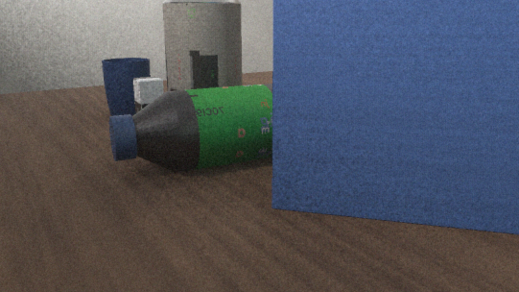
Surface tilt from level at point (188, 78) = 90 degrees
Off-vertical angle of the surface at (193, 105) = 50 degrees
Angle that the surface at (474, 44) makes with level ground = 90 degrees
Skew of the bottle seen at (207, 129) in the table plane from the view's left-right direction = 26 degrees
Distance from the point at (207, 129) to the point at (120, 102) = 0.217 meters
